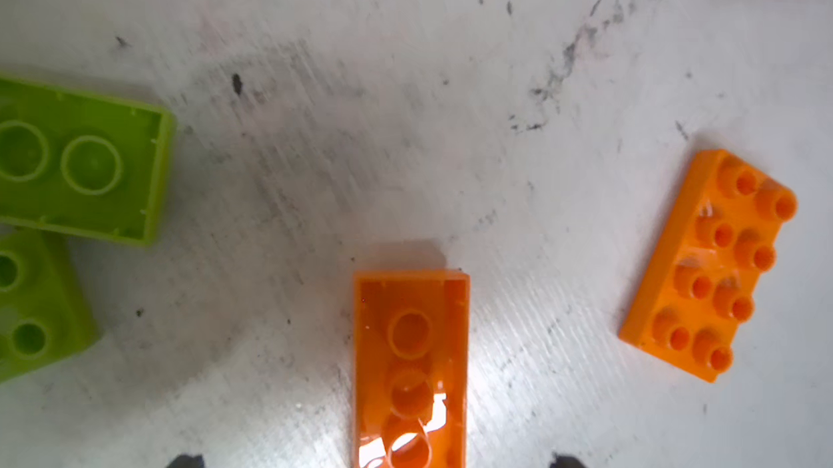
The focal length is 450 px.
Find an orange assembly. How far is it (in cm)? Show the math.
Position in the image: (714, 251)
Opposite edges: (658, 241), (757, 283)
Size in the image = √((757 − 658)² + (283 − 241)²) = 108 px
True size ≈ 3.4 cm
Depth = focal length × true size ÷ size in the image = 450 × 3.4 ÷ 108 = 14.2 cm
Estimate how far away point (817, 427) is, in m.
0.161
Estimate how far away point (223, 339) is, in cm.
12.4
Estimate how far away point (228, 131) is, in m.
0.119
